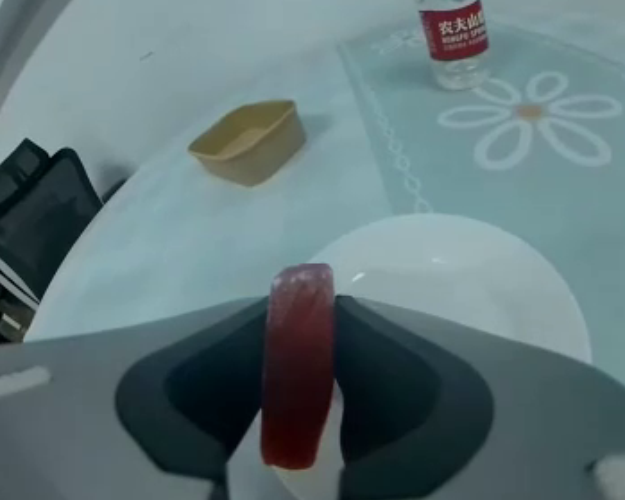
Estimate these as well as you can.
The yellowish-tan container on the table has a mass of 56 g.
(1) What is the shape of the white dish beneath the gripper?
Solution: Round
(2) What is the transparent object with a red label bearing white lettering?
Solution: A plastic water bottle
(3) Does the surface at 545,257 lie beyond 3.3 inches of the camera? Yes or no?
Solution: yes
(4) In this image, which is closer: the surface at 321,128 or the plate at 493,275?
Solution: plate at 493,275
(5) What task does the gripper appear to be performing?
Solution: The gripper appears to be moving a red object over a white dish.
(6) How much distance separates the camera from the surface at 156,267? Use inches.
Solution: 11
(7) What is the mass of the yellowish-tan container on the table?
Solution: 56 g
